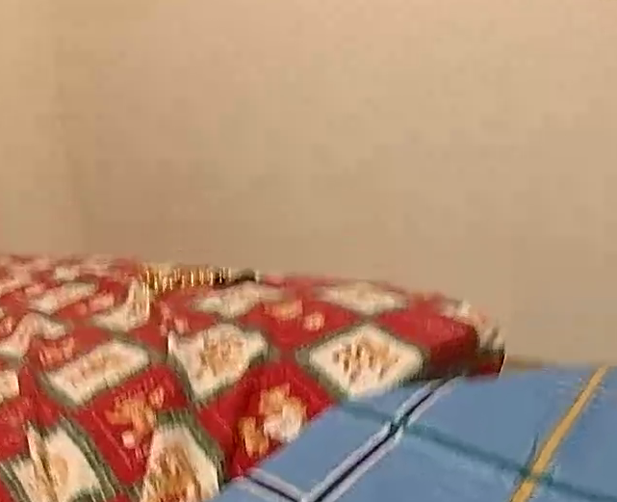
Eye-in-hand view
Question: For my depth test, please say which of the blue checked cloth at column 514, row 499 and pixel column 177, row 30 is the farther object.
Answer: pixel column 177, row 30

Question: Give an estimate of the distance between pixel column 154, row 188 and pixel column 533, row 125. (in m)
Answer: 1.222 meters

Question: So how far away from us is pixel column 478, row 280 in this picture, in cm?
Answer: 140.1 centimeters

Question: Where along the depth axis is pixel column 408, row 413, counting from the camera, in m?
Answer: 0.310 meters

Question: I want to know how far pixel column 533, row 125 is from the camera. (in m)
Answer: 1.229 meters

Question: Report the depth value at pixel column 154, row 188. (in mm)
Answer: 1938 millimeters

